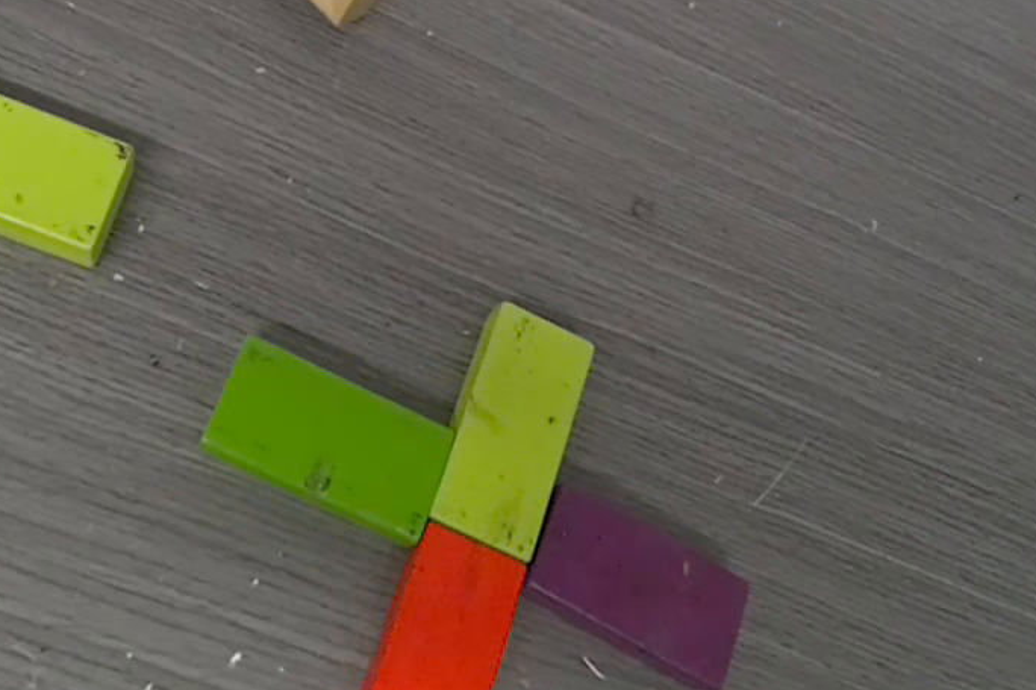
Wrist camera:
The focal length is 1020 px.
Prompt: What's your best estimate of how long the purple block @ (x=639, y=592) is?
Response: 58 mm

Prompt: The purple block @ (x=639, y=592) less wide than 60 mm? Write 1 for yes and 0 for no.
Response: 1

